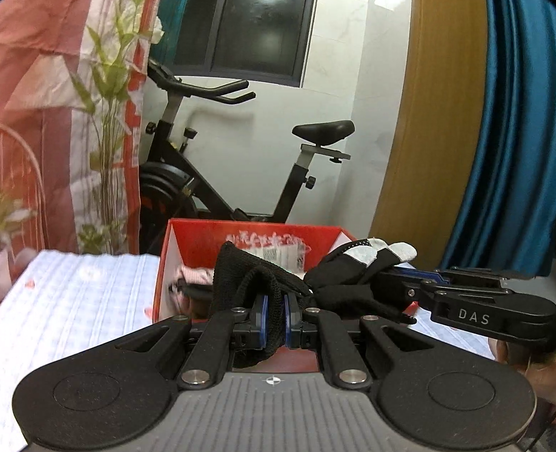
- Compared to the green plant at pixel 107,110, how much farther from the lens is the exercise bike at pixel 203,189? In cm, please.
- ~43.7 cm
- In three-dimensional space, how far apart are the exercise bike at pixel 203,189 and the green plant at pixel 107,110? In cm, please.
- ~51.4 cm
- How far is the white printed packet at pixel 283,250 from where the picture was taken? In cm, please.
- ~45.1 cm
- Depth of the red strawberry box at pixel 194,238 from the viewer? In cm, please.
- ~40.1 cm
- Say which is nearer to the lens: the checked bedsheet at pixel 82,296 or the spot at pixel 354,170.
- The checked bedsheet at pixel 82,296
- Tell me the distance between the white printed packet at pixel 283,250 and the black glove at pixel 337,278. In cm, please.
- ~25.3 cm
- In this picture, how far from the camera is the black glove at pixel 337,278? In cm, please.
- ~20.0 cm
